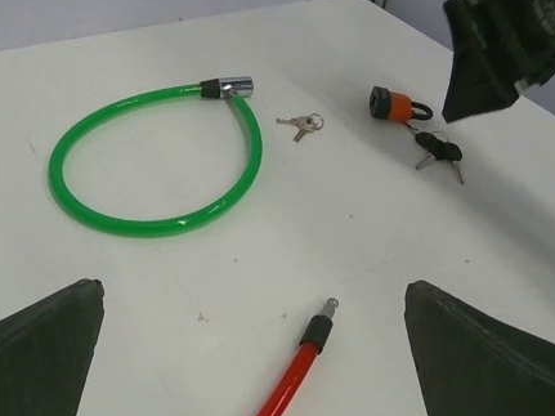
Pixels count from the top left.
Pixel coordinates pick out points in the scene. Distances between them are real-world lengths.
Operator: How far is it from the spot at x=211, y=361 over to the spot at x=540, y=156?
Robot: 0.447 m.
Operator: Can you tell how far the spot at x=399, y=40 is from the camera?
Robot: 0.738 m.
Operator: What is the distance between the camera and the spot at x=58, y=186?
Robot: 0.416 m.
